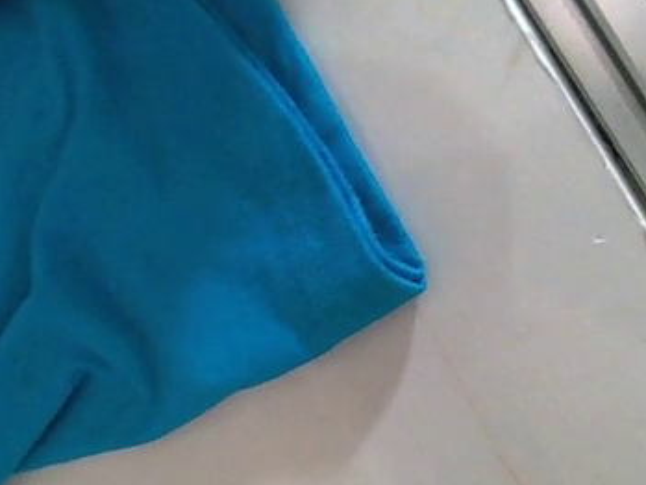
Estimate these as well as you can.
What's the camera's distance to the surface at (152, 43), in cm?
17.6 cm.

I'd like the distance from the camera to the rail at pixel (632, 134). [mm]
144 mm.

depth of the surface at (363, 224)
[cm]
16.6 cm.

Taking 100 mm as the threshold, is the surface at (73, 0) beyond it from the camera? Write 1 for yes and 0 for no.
1

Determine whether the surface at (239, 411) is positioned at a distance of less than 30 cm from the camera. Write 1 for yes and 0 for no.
1

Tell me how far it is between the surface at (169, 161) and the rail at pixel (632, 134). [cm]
10.8 cm.

